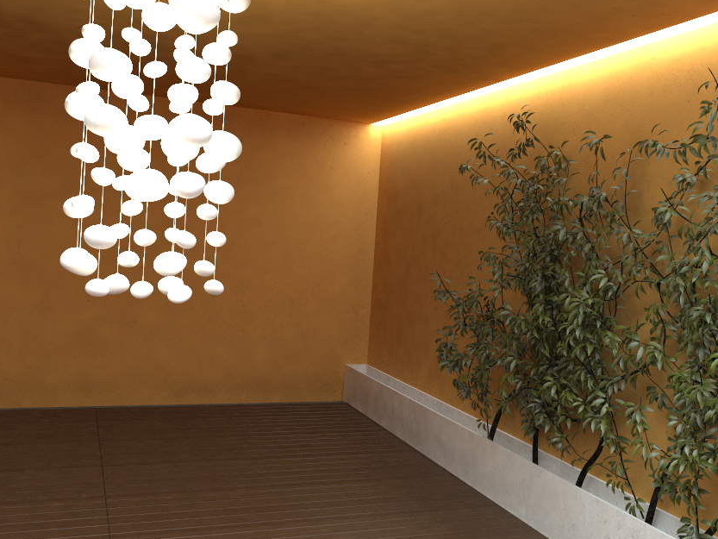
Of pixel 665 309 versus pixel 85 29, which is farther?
pixel 665 309

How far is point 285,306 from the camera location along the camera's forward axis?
8.01 meters

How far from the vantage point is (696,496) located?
3647 mm

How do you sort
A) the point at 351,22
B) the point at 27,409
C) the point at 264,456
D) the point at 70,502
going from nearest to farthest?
the point at 351,22
the point at 70,502
the point at 264,456
the point at 27,409

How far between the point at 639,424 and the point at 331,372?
471cm

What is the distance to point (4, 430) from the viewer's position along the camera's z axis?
20.9ft

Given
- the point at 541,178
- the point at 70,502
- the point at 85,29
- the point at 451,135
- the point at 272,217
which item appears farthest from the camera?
the point at 272,217

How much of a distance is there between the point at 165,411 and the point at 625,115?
4.97 meters

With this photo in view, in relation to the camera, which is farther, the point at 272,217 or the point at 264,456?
the point at 272,217

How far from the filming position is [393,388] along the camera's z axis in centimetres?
759

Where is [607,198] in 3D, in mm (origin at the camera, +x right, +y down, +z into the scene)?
(1378, -392, 4188)

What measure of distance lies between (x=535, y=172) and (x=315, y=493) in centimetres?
266

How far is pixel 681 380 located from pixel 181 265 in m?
2.43

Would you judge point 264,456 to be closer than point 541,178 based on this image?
No

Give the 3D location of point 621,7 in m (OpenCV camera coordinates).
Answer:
(1.31, -1.31, 3.76)

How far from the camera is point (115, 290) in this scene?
10.1 ft

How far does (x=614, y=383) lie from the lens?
4.51m

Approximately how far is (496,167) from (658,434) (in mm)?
2516

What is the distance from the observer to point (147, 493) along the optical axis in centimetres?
506

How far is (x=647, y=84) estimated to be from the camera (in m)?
4.35

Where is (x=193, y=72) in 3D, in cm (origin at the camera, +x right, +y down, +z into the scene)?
(-56, -67, 261)

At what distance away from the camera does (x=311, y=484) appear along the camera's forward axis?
214 inches

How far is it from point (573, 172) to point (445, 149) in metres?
1.97
